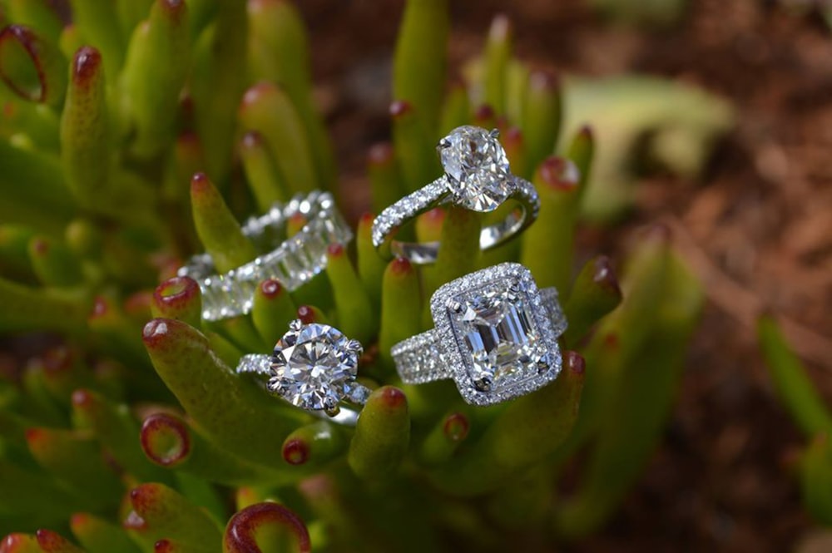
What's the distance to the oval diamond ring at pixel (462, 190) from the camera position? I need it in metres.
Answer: About 0.163 metres
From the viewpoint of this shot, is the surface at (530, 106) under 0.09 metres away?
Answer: No
